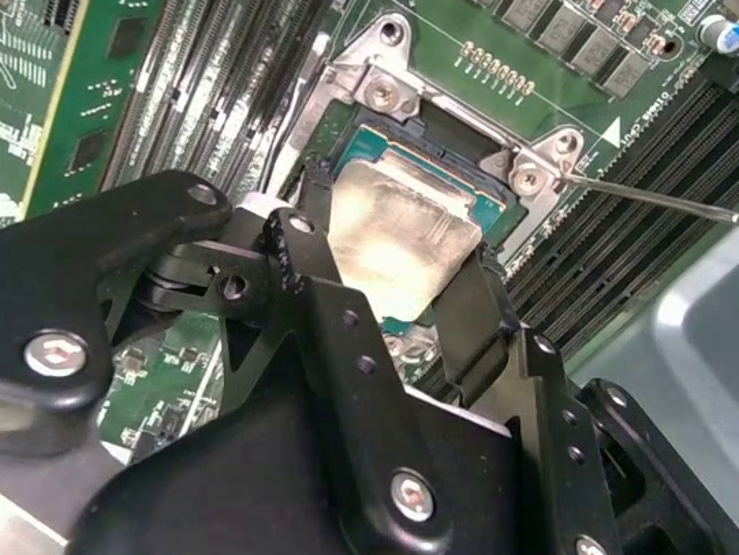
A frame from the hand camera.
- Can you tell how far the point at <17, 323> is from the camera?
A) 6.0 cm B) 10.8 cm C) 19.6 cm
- A)
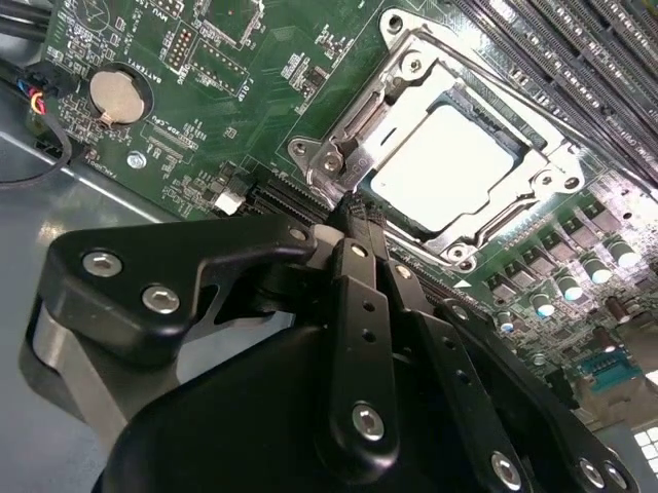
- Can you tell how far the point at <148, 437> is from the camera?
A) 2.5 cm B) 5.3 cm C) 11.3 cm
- B)
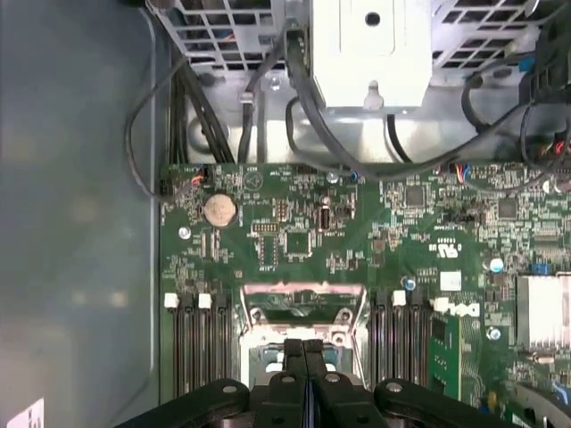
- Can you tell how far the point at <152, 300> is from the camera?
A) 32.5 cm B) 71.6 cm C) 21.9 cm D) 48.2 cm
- C)
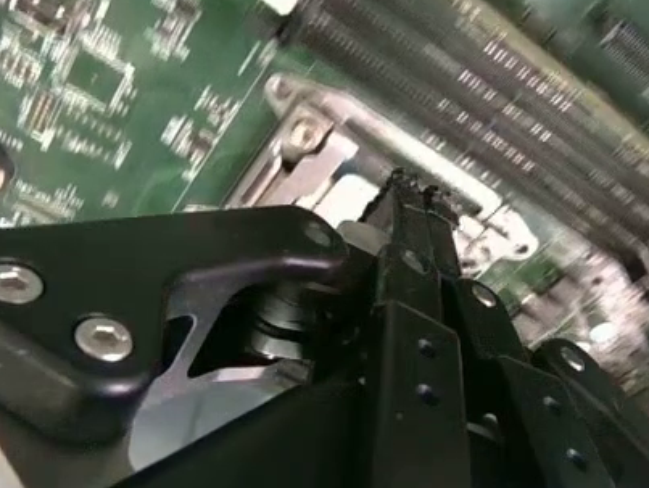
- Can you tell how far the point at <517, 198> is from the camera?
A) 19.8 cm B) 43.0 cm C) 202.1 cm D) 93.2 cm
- A)
